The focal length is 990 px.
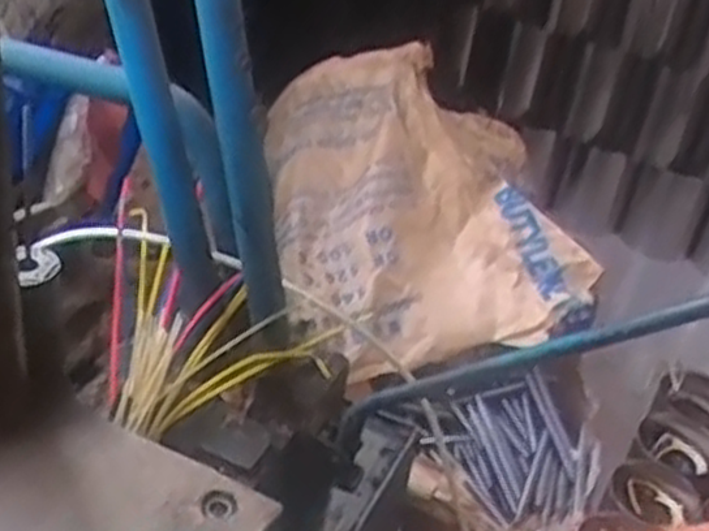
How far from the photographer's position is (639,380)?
47.16 inches

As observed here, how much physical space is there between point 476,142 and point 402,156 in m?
0.108

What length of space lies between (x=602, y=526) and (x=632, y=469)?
7.3 centimetres

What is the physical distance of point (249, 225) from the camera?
640 mm

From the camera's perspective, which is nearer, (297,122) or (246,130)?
(246,130)

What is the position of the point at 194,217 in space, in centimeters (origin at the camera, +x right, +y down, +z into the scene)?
(-10.8, -3.2, 66.4)

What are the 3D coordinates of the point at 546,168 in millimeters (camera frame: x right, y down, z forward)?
(330, -167, 1704)

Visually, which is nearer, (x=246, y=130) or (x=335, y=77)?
(x=246, y=130)

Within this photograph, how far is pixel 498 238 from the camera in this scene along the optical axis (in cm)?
109.7

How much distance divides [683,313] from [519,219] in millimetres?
620

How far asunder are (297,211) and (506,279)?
243 mm

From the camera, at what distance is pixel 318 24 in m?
1.460

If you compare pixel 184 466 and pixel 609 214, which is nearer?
pixel 184 466

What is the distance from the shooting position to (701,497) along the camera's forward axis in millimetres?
1038

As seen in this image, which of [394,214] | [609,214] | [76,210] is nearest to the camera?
[76,210]

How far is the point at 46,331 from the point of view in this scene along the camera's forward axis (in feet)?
1.849

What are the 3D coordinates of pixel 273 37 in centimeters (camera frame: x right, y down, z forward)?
(-12.5, -35.2, 151.6)

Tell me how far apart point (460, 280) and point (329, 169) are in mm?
196

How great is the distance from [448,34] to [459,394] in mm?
735

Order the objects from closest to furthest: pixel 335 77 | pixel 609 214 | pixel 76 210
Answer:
1. pixel 76 210
2. pixel 335 77
3. pixel 609 214

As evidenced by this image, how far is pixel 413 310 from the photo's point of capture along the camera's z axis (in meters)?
1.072

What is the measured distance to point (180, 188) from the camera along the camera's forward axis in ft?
2.110

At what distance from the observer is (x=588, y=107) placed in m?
1.587
